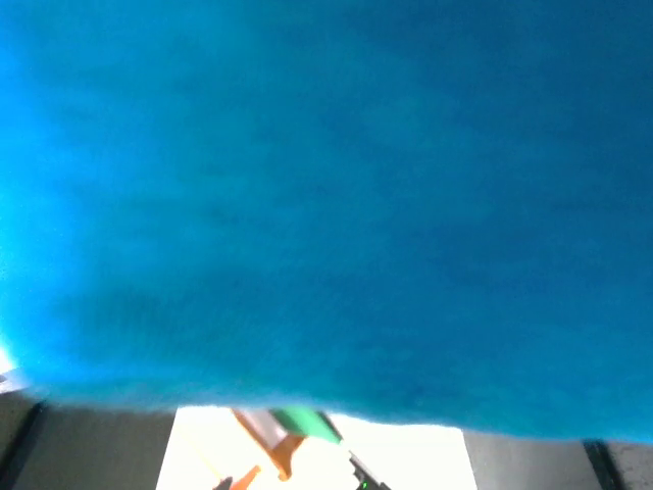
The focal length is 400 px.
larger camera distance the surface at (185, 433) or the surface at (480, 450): the surface at (185, 433)
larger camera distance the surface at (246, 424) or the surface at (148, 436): the surface at (246, 424)
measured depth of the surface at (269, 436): 1.050 m
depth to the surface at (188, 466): 0.971 m
